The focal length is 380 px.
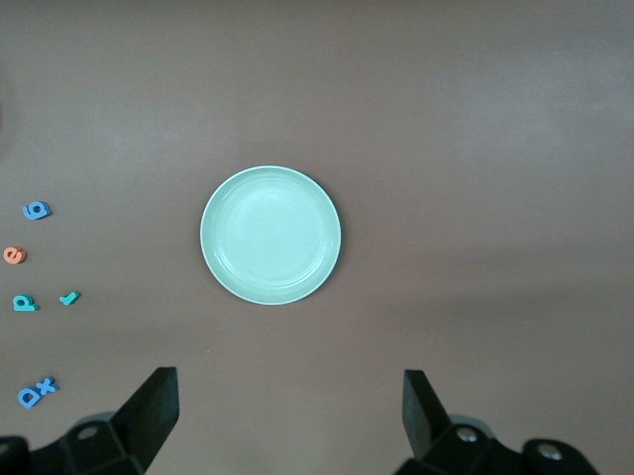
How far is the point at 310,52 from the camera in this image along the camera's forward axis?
52.6 centimetres

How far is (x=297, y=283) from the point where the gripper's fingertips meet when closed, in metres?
0.402

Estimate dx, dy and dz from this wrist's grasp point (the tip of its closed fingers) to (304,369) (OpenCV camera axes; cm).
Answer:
(-1.3, 14.5, 43.5)

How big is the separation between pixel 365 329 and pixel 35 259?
0.512 m

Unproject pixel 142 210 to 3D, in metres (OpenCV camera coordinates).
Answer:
(-0.261, -0.042, 0.562)

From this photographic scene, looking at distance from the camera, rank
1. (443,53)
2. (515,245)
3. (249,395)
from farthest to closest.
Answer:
1. (249,395)
2. (515,245)
3. (443,53)

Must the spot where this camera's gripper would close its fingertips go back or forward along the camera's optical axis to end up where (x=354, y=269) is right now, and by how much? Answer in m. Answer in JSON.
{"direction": "forward", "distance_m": 0.409}

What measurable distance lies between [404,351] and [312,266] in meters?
0.198

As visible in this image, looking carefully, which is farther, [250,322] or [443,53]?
[250,322]

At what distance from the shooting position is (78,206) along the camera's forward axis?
0.562 metres

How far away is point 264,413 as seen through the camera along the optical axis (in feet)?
2.007

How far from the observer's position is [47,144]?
1.800 ft

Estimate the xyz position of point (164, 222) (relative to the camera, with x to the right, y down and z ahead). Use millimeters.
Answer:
(-228, -25, 565)

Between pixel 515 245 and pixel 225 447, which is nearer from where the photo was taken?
pixel 515 245

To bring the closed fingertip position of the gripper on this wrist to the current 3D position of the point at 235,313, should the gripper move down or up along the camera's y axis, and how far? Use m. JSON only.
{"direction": "down", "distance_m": 0.054}

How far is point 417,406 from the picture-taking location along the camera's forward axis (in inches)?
4.94

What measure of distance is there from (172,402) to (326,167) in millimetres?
442

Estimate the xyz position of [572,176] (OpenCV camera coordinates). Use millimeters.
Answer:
(365, -90, 549)

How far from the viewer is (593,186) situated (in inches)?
21.67

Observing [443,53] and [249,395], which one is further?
[249,395]

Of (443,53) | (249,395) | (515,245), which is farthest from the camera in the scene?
(249,395)

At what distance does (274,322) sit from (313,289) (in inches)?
3.46

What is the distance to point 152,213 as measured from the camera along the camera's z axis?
563 mm

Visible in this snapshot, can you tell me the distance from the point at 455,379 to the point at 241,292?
0.359 meters

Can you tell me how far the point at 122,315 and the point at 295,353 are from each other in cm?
27.5

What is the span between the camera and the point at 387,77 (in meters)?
0.530

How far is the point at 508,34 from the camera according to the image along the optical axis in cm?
51.9
